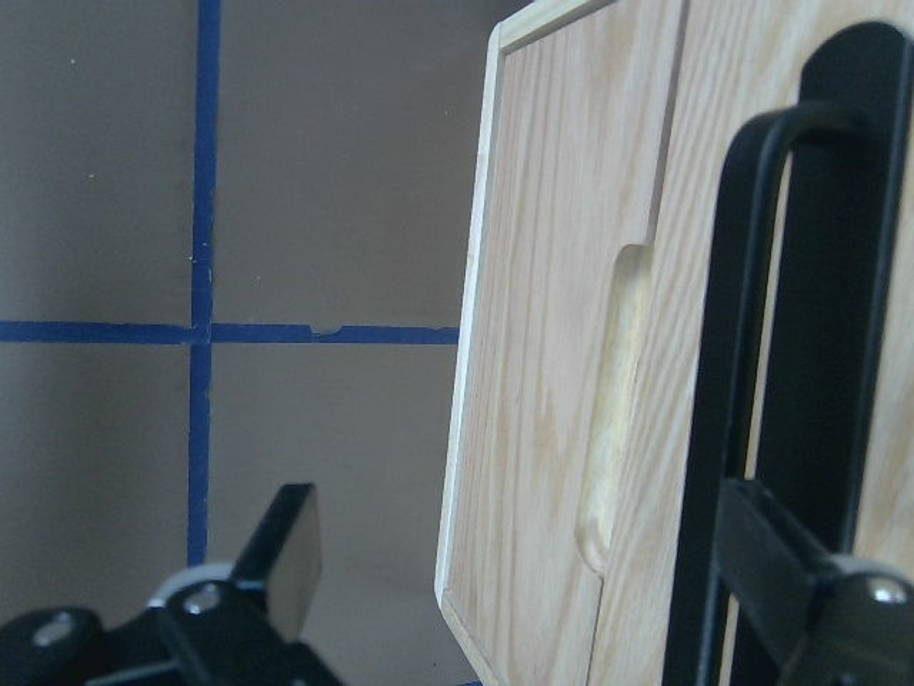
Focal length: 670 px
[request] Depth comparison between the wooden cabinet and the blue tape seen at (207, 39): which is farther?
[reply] the blue tape
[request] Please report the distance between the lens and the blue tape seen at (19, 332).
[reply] around 0.307 m
